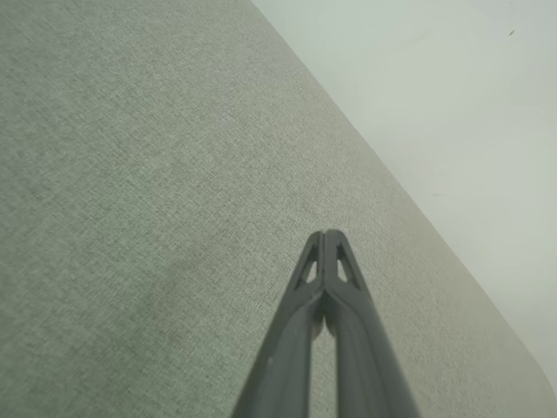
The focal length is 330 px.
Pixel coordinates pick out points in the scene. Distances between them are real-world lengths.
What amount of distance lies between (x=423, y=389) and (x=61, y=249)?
255 mm

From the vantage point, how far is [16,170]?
5.64 inches

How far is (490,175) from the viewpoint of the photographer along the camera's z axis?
1.921 feet

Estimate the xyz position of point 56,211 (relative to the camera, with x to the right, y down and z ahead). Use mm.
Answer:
(-92, 1, 145)

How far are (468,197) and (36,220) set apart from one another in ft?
2.24

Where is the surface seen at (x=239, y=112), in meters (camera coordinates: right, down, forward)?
(-0.028, -0.072, 0.251)

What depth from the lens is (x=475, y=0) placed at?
47.4cm

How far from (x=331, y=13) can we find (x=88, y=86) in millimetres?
484

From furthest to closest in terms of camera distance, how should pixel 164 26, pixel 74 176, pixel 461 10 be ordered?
pixel 461 10 → pixel 164 26 → pixel 74 176

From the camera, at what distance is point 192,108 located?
221 mm

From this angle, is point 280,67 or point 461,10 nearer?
point 280,67

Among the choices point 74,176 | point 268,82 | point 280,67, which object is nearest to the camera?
point 74,176

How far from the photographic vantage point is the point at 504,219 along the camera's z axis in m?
0.62

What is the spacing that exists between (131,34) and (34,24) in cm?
5.4

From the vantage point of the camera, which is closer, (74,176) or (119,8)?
(74,176)

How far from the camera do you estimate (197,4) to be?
0.30 meters

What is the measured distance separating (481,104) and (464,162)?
11.0cm

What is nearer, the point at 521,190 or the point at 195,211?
the point at 195,211

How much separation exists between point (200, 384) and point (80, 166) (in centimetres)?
11.4

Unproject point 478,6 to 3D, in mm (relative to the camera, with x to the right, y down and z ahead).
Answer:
(308, -316, 476)

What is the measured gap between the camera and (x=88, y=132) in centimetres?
17.0

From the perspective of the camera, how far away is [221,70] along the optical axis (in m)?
0.27

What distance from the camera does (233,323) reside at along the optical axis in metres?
0.17
